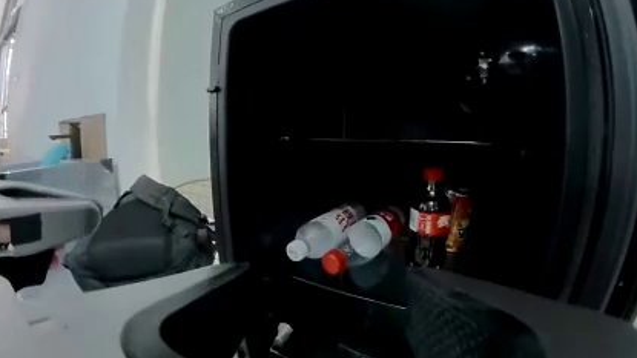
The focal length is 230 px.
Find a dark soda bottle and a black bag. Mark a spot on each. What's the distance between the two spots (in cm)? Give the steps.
Dark soda bottle: pixel (430, 218), depth ~ 31.3 cm
Black bag: pixel (154, 235), depth ~ 49.3 cm
Gap in the image plane ~ 59.7 cm
Depth gap = 49.3 - 31.3 = 18.0 cm
Straight-line distance = sqrt(gap in the image plane**2 + depth gap**2) = sqrt(59.7**2 + 18.0**2) = 62.4 cm
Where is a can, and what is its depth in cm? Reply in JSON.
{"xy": [461, 200], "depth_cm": 37.0}
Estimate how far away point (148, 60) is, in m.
0.926
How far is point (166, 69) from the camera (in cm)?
96.5
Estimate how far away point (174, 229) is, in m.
0.531
